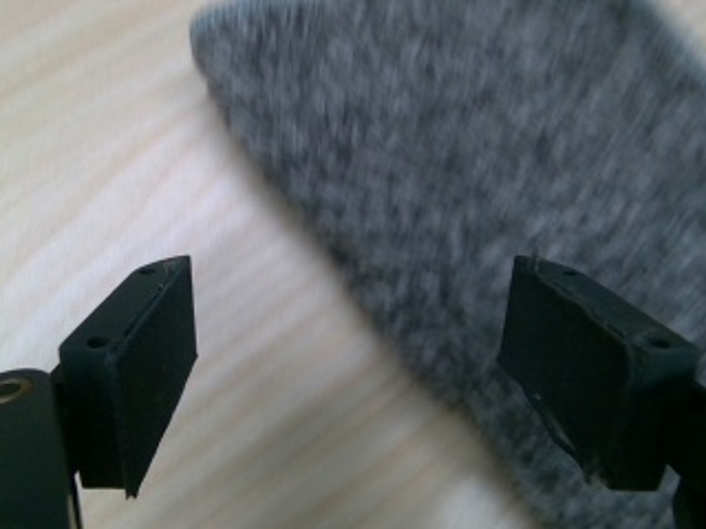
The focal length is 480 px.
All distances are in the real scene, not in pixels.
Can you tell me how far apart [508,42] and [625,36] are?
4.2 cm

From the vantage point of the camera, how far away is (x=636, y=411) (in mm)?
72

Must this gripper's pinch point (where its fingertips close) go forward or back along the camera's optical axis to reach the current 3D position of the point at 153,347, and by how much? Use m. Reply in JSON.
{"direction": "back", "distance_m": 0.037}

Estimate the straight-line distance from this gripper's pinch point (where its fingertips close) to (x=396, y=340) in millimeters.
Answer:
26

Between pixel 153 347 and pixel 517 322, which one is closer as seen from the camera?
pixel 153 347

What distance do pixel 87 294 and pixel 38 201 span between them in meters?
0.03

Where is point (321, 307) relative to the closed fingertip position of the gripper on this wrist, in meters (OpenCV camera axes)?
(-0.009, 0.006, 0.021)

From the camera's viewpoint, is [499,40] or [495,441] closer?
[495,441]

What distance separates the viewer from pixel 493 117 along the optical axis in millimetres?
148

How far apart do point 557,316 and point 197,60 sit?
0.13 metres

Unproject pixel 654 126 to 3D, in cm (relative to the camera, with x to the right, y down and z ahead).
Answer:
(9.6, -4.4, 16.1)

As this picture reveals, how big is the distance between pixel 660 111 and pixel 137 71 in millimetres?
171

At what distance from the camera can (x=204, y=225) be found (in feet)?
0.45

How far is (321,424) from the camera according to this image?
0.12m

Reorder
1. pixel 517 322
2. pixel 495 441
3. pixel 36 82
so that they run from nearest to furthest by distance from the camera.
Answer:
pixel 517 322 → pixel 495 441 → pixel 36 82

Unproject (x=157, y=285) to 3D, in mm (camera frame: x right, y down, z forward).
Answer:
(-35, 4, 83)

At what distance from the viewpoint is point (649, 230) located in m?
0.14

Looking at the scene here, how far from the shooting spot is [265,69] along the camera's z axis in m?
0.14

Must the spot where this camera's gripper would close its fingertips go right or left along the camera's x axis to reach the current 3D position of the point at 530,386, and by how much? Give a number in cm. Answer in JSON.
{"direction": "right", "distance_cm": 3.3}

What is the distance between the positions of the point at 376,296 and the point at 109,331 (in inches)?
3.12

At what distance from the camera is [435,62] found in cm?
15.3

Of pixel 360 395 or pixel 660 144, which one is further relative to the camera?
pixel 660 144

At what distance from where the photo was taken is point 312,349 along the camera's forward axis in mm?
130

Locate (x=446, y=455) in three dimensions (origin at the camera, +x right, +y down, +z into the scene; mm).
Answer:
(24, 49, 126)

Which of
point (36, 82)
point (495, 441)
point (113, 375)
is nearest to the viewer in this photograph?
point (113, 375)

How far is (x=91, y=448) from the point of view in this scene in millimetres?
65

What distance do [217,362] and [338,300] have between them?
0.122 ft
